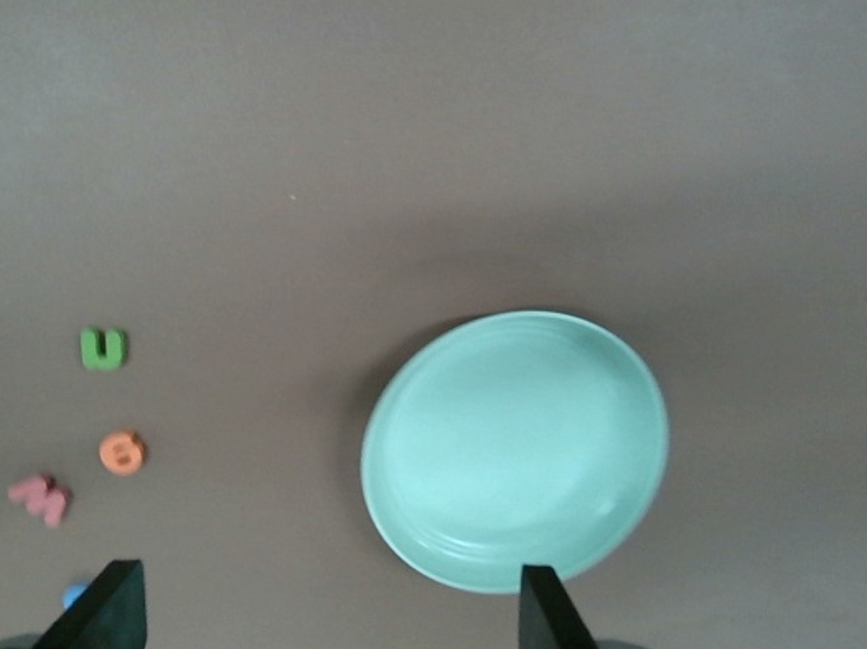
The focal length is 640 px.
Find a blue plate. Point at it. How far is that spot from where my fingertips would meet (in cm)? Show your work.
Where the fingertips would meet: pixel (337, 578), depth ≈ 16.4 cm
Blue plate: pixel (516, 447), depth ≈ 42.8 cm
Forward = object depth - fingertip depth = 42.8 - 16.4 = 26.4 cm
Right of the fingertips ≈ 10.3 cm
Down from the fingertips ≈ 0.8 cm
Total distance = √(forward² + right² + down²) = √(26.4² + 10.3² + 0.8²) = 28.3 cm
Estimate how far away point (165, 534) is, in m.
0.431
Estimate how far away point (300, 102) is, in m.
0.356
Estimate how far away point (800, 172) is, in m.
0.390
